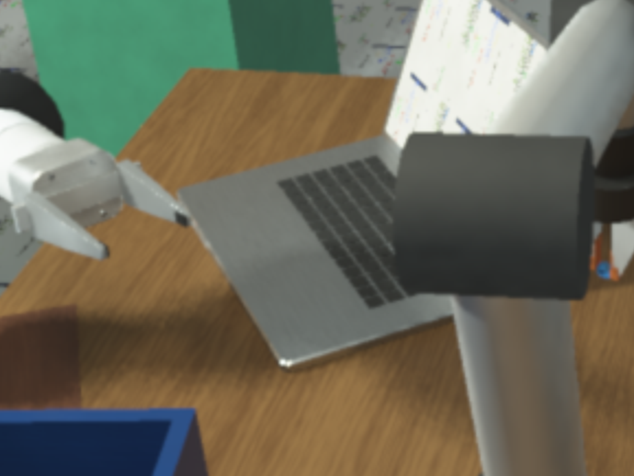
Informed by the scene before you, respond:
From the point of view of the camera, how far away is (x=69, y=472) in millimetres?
1212

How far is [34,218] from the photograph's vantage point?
122.5cm

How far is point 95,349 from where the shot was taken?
1.471 meters

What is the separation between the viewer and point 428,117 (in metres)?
1.637

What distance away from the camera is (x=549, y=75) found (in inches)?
34.28

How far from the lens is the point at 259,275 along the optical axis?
1523 mm

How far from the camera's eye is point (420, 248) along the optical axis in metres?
0.729

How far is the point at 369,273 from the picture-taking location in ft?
4.938
